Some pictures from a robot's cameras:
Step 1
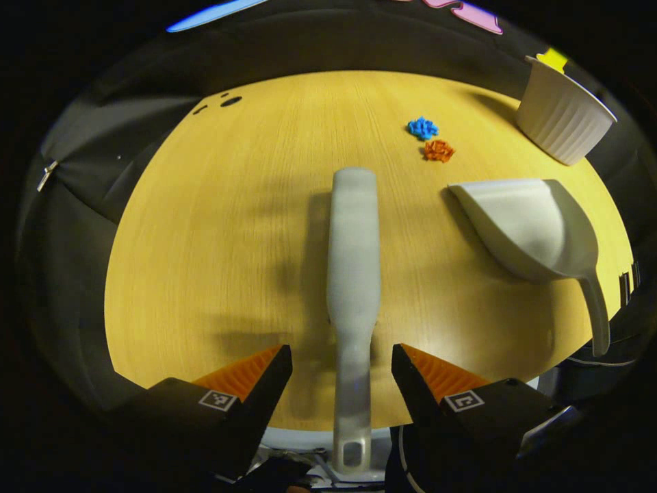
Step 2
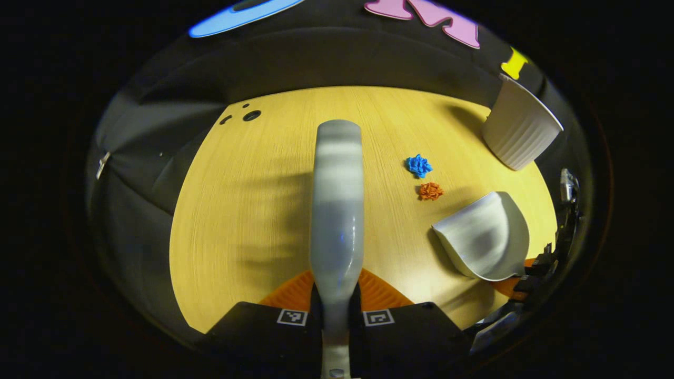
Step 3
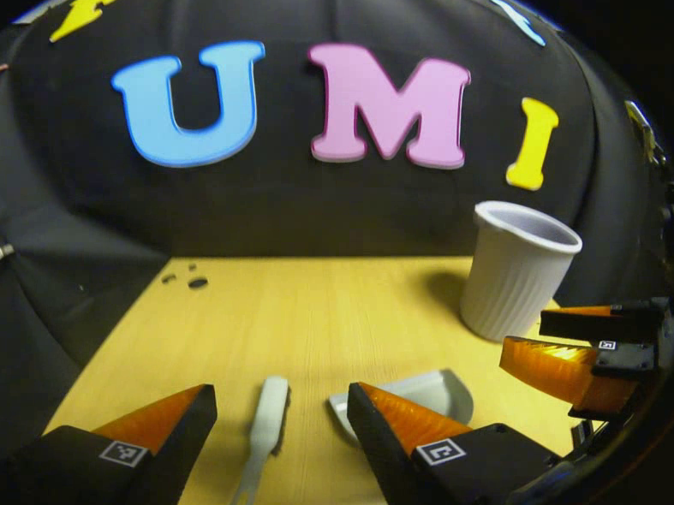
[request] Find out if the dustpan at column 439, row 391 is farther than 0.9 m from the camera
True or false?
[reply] False
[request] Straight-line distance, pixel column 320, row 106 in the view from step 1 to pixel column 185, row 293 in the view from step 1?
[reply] My estimate is 0.37 m.
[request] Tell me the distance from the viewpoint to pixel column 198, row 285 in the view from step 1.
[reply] It's about 0.20 m away.
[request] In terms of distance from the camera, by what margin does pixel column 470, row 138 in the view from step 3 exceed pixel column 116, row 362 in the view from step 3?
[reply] Pixel column 470, row 138 in the view from step 3 is farther by 0.19 m.
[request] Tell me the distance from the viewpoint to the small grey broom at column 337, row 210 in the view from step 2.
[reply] Around 0.11 m.
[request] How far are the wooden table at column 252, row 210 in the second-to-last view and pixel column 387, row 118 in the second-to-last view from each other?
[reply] Around 0.36 m, point to point.
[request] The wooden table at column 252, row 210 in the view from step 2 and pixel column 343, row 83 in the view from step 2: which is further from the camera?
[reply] Pixel column 343, row 83 in the view from step 2.
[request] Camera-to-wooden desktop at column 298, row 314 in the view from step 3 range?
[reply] Estimated at 0.57 m.
